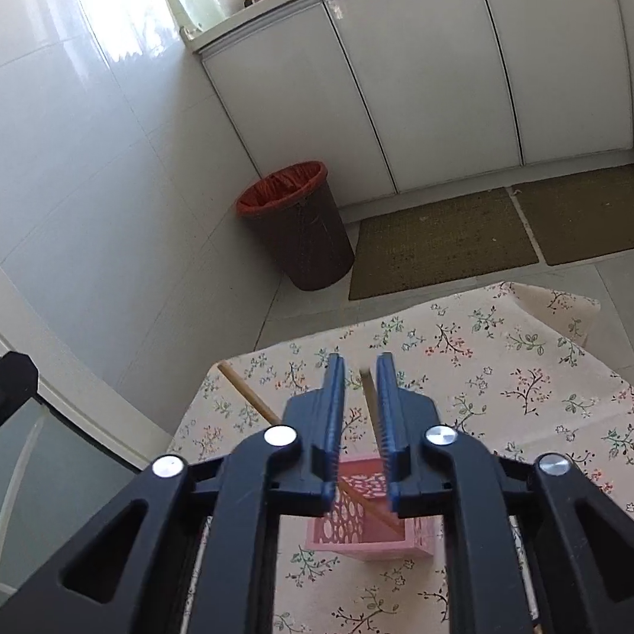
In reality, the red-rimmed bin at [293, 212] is 9 inches wide.
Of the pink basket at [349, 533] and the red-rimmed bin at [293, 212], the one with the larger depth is the red-rimmed bin.
